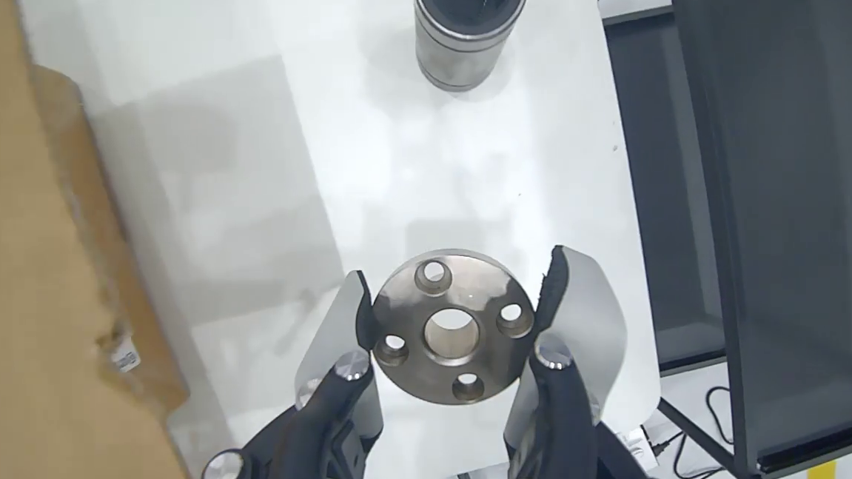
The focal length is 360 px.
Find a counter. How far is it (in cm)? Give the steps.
Location: (422, 181)
Edge pixels: (112, 186), (622, 132)
Size in the image = sqrt((622 - 112)**2 + (186 - 132)**2) = 513 px
True size ~ 34.6 cm
Depth = focal length * true size / size in the image = 360 * 34.6 / 513 = 24.3 cm
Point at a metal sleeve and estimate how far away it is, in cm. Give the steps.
Location: (461, 41)
Edge pixels: (414, 7), (523, 7)
Size in the image = 523 - 414 = 109 px
True size ~ 5.0 cm
Depth = focal length * true size / size in the image = 360 * 5.0 / 109 = 16.5 cm
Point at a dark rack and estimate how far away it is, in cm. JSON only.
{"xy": [777, 159], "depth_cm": 41.8}
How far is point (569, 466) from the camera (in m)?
0.065
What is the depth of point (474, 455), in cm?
26.8
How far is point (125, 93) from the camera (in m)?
0.219
